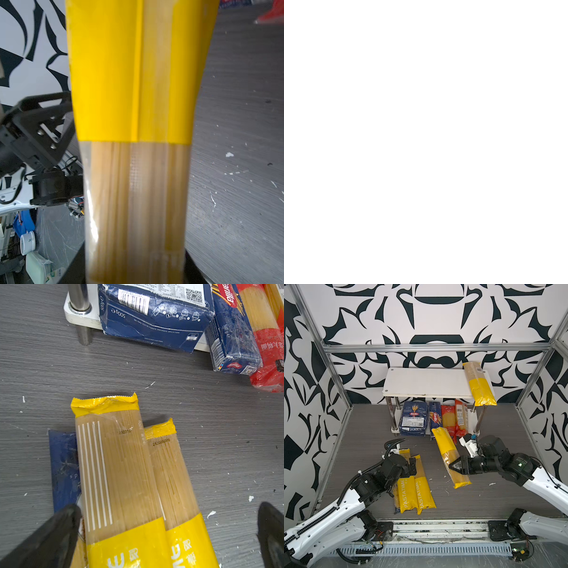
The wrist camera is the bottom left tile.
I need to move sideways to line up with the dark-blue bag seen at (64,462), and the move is 119 millimeters left.
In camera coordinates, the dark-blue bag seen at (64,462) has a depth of 219 millimeters.
